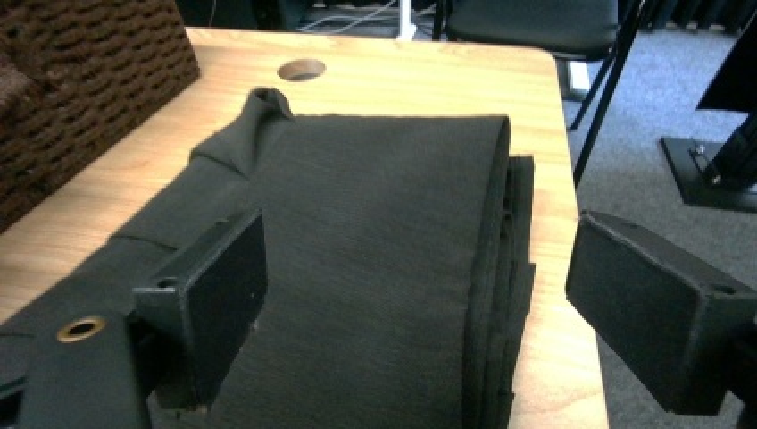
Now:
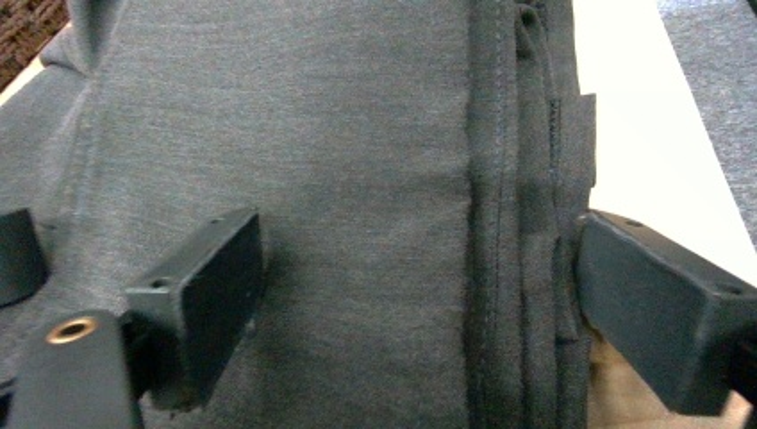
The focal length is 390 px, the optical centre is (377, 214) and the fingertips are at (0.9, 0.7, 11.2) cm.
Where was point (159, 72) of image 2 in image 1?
[296, 189]
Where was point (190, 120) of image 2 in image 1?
[313, 224]
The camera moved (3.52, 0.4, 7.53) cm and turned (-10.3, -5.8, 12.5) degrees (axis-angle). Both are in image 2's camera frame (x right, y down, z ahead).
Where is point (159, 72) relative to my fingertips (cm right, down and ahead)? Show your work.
In image 1: (296, 189)
Lens distortion: small
With the camera's turn undone = (296, 189) rotated by (10.3, 5.8, -12.5) degrees = (324, 133)
Shift in x = 324 - 159 = 165 px
Pixels from centre = 324 - 377 = -53 px
Depth = (focal length * move right - pixels from centre * move ahead) / shift = (390 * 3.52 - (-53) * 7.53) / 165 = (1372.8 - (-399.09)) / 165 = 1771.89 / 165 = 10.7 cm
Right of the camera = (x - centre x) * depth / focal length = (159 - 377) * 10.7 / 390 = -6.0 cm
Down from the camera = (y - centre y) * depth / focal length = (72 - 214) * 10.7 / 390 = -3.9 cm
From the fingertips = (right, down, depth) - fingertips = (-6.0, -3.9, 10.7) - (0.9, 0.7, 11.2) = (-6.9, -4.6, -0.5) cm
Between the fingers? no
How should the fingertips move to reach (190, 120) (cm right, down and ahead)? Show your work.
In image 1: (313, 224)
Lens distortion: small
With the camera's turn undone = (313, 224) rotated by (10.3, 5.8, -12.5) degrees = (348, 164)
Shift in x = 348 - 190 = 158 px
Pixels from centre = 348 - 377 = -29 px
Depth = (focal length * move right - pixels from centre * move ahead) / shift = (390 * 3.52 - (-29) * 7.53) / 158 = (1372.8 - (-218.37)) / 158 = 1591.17 / 158 = 10.1 cm
Right of the camera = (x - centre x) * depth / focal length = (190 - 377) * 10.1 / 390 = -4.8 cm
Down from the camera = (y - centre y) * depth / focal length = (120 - 214) * 10.1 / 390 = -2.4 cm
From the fingertips = (right, down, depth) - fingertips = (-4.8, -2.4, 10.1) - (0.9, 0.7, 11.2) = (-5.7, -3.1, -1.1) cm
Between the fingers? no
